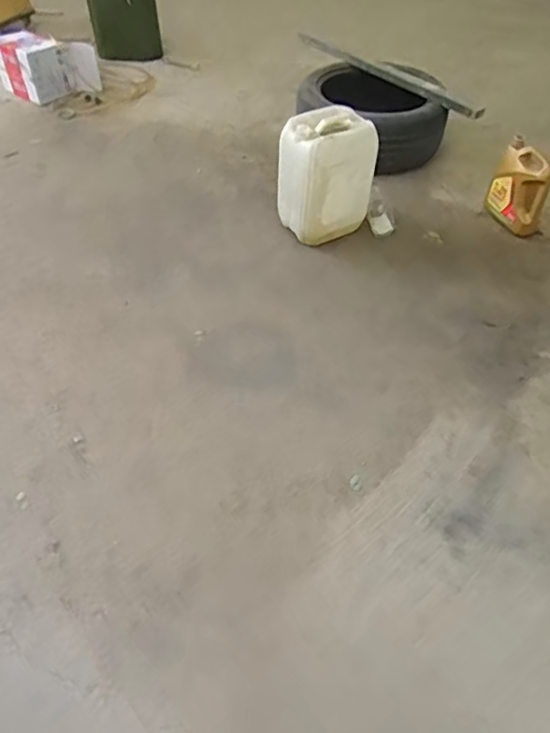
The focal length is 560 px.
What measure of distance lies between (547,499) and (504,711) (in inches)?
19.00

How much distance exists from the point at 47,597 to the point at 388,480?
0.78m

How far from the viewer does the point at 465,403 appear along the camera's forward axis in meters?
1.45

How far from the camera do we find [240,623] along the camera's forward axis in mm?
1134

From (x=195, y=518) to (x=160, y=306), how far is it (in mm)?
642

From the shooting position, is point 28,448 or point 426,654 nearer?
point 426,654

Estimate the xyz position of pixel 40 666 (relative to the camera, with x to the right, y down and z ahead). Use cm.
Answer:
(-43.5, 55.7, 103.9)

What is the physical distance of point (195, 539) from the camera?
4.000ft

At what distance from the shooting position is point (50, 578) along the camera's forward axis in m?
1.15

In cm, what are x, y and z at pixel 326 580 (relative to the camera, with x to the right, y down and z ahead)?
(11.1, 45.6, 119.3)

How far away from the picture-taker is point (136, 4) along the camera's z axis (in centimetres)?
240.4

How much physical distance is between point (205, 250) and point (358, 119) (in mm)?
601

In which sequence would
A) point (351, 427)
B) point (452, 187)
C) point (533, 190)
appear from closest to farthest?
point (351, 427) < point (533, 190) < point (452, 187)

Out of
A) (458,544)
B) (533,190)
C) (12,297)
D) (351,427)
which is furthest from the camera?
(533,190)

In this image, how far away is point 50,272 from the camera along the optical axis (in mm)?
1631

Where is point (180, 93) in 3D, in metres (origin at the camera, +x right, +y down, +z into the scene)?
(-0.418, -1.213, 2.487)

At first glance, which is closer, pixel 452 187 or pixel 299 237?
pixel 299 237

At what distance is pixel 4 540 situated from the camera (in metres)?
1.18

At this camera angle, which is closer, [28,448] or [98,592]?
[98,592]

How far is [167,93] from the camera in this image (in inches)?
97.41

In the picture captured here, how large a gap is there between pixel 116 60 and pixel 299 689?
252.1cm

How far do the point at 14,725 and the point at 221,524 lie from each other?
509 mm

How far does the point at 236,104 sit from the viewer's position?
243.5 centimetres
